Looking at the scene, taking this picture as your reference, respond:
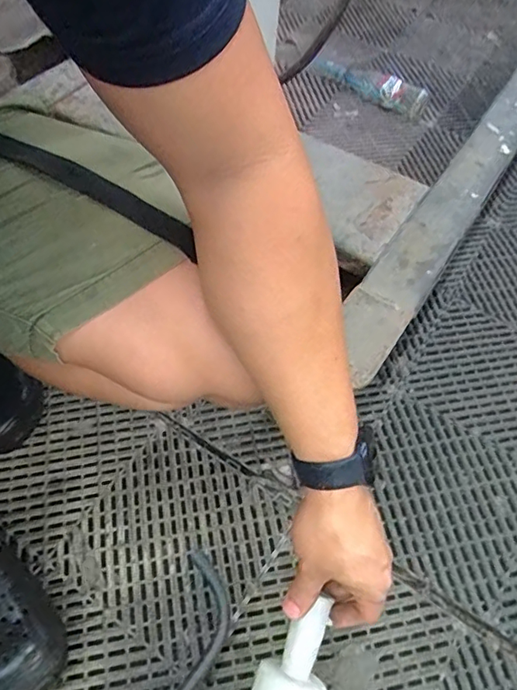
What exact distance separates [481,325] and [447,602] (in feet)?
1.298

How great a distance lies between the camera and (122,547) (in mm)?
586

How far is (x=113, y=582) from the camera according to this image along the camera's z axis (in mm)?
566

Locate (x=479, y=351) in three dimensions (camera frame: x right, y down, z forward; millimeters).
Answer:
(317, 9, 766)

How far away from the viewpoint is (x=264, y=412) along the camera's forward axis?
68.5 cm

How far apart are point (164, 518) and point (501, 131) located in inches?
32.65

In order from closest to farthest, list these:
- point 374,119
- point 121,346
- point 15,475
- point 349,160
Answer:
1. point 121,346
2. point 15,475
3. point 349,160
4. point 374,119

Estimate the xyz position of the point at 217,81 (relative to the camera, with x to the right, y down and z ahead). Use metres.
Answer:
(-0.022, -0.143, 0.290)

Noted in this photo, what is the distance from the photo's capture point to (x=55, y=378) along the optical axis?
1.579 feet

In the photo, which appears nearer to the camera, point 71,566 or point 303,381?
point 303,381

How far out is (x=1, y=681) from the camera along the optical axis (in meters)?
0.467

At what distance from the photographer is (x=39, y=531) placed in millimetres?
592

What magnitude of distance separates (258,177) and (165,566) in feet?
1.425

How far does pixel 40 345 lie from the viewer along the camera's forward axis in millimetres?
416

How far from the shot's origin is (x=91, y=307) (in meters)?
0.408

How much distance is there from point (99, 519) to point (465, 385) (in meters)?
0.501

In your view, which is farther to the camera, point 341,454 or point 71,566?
point 71,566

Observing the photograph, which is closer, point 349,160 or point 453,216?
point 453,216

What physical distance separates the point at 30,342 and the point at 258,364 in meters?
0.183

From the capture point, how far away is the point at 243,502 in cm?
61.9

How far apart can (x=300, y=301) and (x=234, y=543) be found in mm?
350

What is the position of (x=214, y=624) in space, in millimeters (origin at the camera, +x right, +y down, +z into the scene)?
(-45, 287, 550)

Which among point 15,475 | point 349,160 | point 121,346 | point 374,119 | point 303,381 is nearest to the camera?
point 303,381
